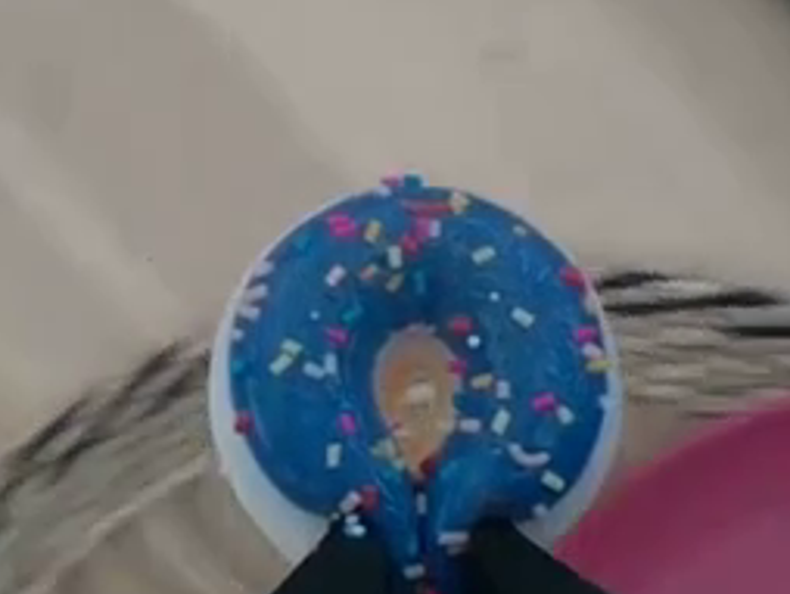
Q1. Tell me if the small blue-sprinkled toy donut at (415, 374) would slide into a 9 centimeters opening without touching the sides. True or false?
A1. True

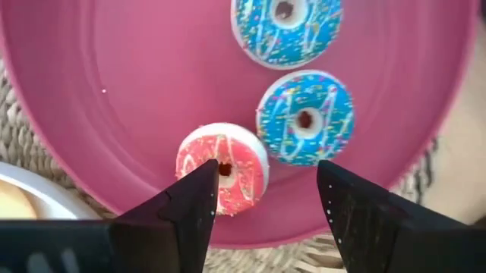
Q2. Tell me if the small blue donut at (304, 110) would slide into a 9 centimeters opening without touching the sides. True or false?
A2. True

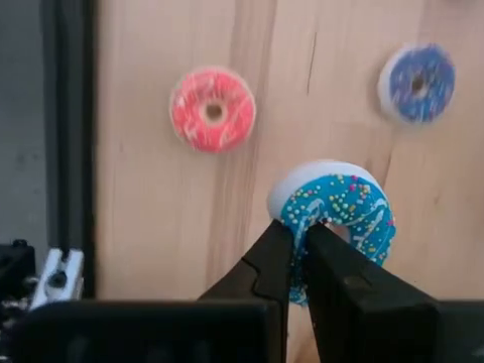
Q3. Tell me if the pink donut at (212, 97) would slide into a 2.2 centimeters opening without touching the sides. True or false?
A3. False

